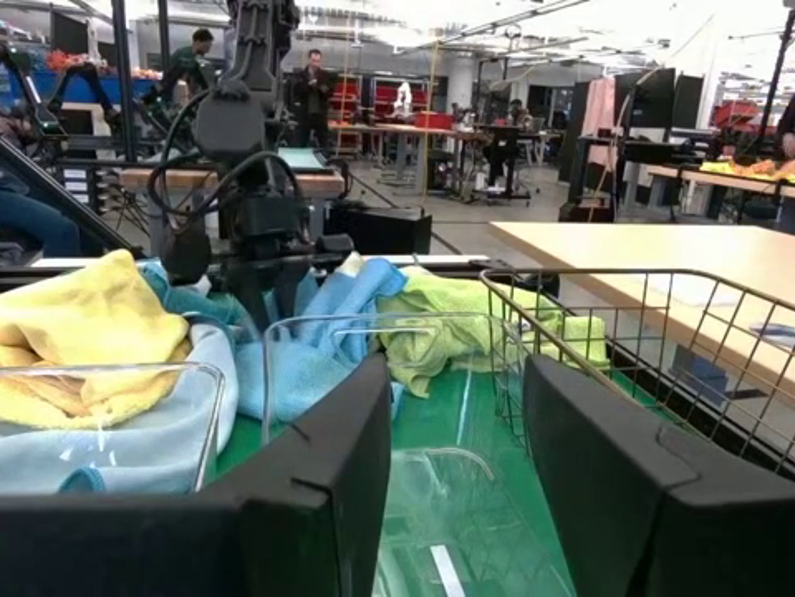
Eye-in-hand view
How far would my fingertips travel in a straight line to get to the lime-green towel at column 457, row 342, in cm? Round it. About 43 centimeters from the lime-green towel at column 457, row 342.
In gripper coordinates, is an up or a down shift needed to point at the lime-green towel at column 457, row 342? Move down.
